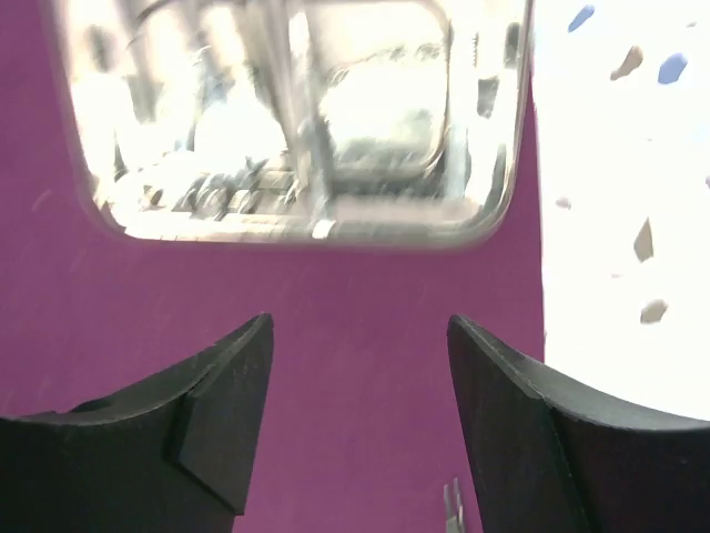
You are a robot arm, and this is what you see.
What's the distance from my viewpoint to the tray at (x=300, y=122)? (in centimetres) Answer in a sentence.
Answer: I'd say 24.3 cm.
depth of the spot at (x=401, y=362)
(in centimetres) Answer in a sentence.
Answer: I'd say 28.6 cm.
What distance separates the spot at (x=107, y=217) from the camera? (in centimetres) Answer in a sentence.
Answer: It's about 27.2 cm away.
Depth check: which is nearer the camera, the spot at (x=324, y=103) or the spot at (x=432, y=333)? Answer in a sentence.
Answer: The spot at (x=324, y=103) is closer to the camera.
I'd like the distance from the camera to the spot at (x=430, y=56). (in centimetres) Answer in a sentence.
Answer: It's roughly 22.7 cm from the lens.
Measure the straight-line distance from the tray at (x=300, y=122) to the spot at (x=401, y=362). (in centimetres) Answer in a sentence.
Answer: They're about 16.0 cm apart.
